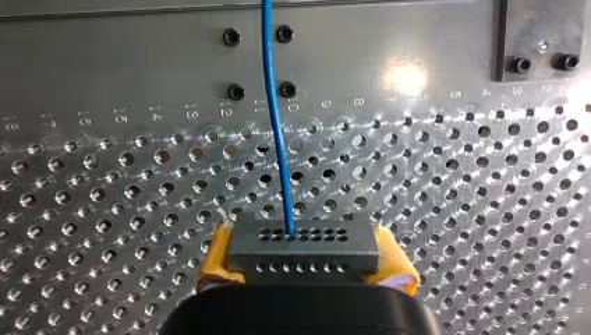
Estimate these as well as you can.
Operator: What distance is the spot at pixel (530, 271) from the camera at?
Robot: 29.9cm
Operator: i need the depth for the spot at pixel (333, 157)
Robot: 26.2cm
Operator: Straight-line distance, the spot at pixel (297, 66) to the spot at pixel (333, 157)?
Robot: 5.9cm
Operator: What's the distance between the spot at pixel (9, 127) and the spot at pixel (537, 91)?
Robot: 31.5cm
